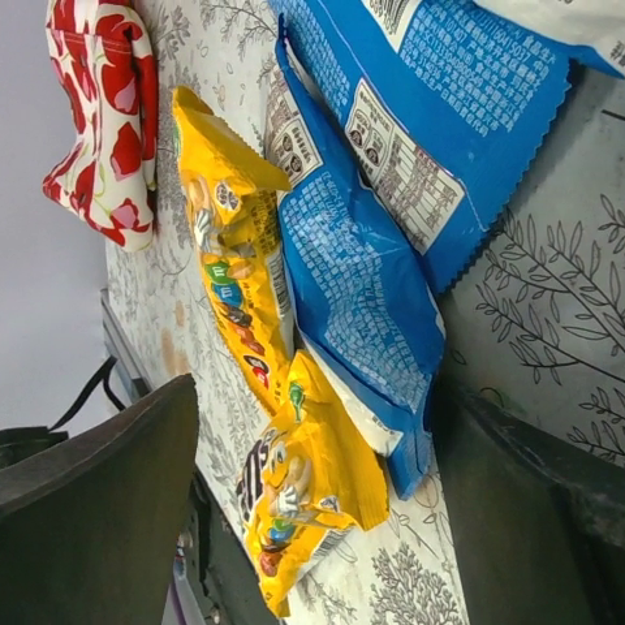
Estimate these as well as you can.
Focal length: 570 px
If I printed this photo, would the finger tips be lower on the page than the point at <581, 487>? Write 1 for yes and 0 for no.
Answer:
0.
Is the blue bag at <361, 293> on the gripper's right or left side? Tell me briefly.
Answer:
The blue bag at <361, 293> lies to the gripper's right.
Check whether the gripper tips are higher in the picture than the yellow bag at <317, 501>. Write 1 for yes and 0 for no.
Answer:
1.
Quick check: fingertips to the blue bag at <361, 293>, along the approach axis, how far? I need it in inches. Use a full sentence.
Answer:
For the fingertips to be even with the blue bag at <361, 293>, the arm must advance 0.6 inches.
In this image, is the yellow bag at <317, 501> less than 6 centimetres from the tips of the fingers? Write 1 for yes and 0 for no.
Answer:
1
